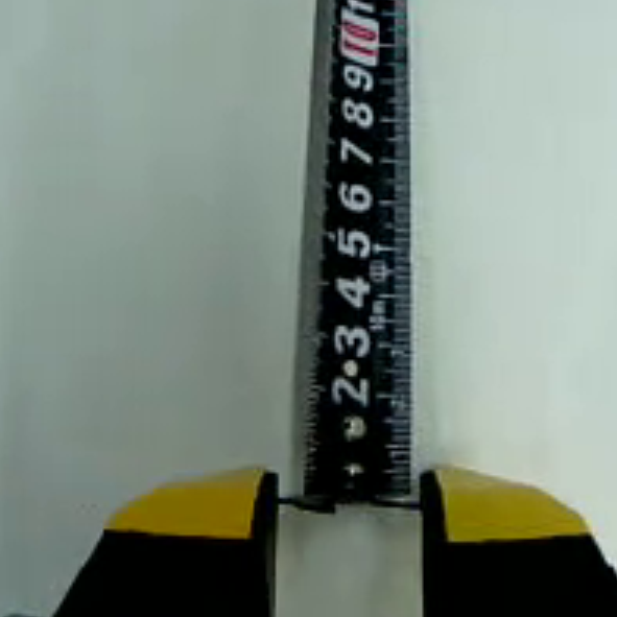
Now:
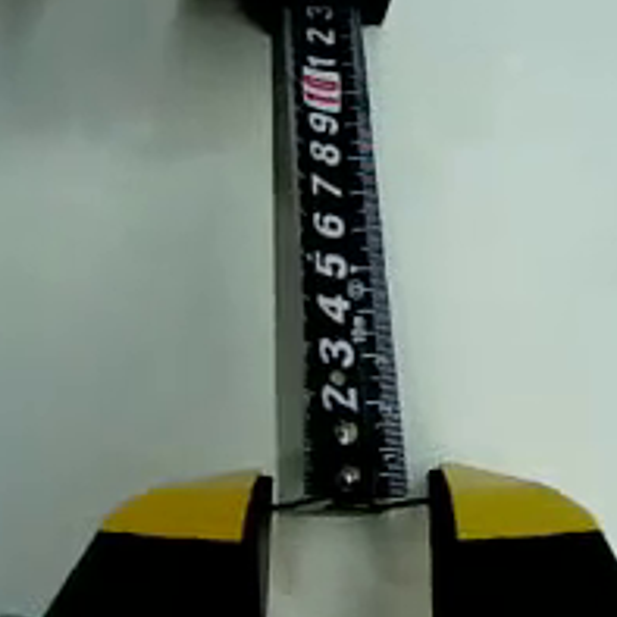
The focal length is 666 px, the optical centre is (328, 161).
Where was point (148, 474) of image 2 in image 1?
[211, 130]
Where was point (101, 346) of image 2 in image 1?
[177, 34]
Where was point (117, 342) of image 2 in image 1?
[191, 30]
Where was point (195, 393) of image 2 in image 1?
[257, 63]
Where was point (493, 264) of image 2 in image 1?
out of view
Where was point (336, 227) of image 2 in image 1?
out of view
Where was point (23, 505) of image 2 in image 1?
[96, 171]
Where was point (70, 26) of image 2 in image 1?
out of view
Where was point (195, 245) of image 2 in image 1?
out of view
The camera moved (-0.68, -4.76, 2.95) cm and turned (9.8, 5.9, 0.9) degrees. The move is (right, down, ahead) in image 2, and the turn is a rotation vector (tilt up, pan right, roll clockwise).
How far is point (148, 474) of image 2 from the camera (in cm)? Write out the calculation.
Same point in image 1: (211, 130)
Lens distortion: too large to triangulate
Estimated depth: about 13.0 cm
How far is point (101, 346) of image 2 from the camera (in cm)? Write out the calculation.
Same point in image 1: (177, 34)
Lens distortion: too large to triangulate
Estimated depth: about 14.7 cm
